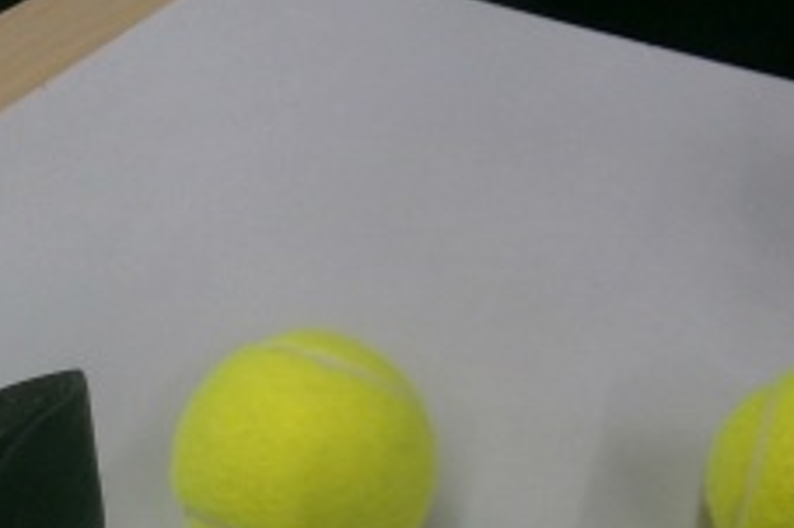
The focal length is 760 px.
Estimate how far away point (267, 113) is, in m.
0.35
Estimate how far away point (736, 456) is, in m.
0.20
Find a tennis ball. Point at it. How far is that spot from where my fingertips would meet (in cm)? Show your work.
Where the fingertips would meet: at (439, 400), depth: about 11.4 cm
Tennis ball: at (306, 445), depth: about 16.7 cm
Ahead = object depth - fingertip depth = 16.7 - 11.4 = 5.3 cm
Right of the fingertips: about -2.5 cm
Down from the fingertips: about 1.4 cm
Distance = sqrt(ahead^2 + right^2 + down^2) = sqrt(5.3^2 + (-2.5)^2 + 1.4^2) = 6.0 cm
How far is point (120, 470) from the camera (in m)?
0.23
